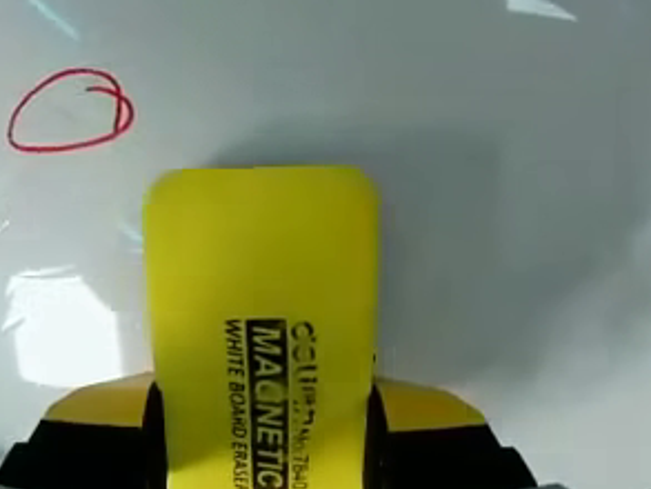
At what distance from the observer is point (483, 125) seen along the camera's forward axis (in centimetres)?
12.4

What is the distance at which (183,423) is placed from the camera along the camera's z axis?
90 mm

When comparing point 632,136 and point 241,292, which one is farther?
point 632,136

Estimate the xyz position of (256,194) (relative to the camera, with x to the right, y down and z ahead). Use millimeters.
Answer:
(-13, -9, 87)

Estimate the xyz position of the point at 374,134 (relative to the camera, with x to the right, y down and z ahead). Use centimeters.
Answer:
(1.3, -2.9, 12.2)

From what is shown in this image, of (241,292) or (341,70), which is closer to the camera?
(241,292)

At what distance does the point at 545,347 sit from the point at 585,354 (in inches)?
0.70

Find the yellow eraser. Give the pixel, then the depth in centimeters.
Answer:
(258, 281), 8.9 centimeters

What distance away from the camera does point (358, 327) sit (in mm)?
92

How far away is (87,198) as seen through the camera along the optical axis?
0.386 ft

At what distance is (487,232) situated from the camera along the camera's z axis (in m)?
0.127

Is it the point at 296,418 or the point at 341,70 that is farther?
the point at 341,70

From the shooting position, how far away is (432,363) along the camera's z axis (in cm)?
13.1

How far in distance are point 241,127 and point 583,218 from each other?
0.347 feet

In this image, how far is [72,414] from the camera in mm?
75

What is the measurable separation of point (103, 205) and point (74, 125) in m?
0.025

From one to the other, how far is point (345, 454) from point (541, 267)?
0.078 meters

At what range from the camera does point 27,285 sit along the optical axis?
0.119 m
